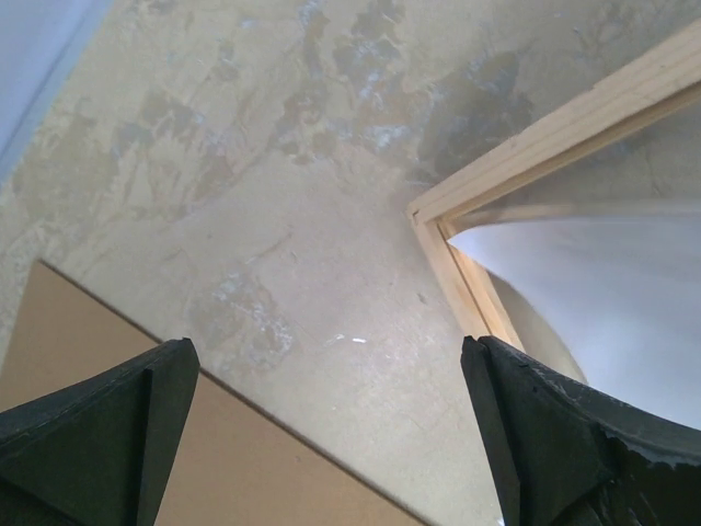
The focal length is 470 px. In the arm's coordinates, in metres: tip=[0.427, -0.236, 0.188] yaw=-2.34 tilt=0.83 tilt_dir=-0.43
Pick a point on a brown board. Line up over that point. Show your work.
Brown board: at (252, 477)
Going straight down, the gripper lands at: (431, 291)
Offset right in the image ≈ -0.140 m
Offset up in the image ≈ -0.152 m
Image right, in the arm's axes = (cos(yaw), sin(yaw)) = (cos(-2.34), sin(-2.34)) = (-0.696, -0.718)
Image up, in the arm's axes = (-sin(yaw), cos(yaw)) = (0.718, -0.696)
Move = offset right × image right + offset up × image up = -0.140 × (-0.696, -0.718) + (-0.152) × (0.718, -0.696) = (-0.012, 0.206) m
New position = tip + move = (0.427, -0.236) + (-0.012, 0.206) = (0.415, -0.030) m
Distance to move = √((-0.012)² + 0.206²) = 0.206 m
Lined up before moving (within 0.02 m)? 0.206 ≥ 0.02, so no
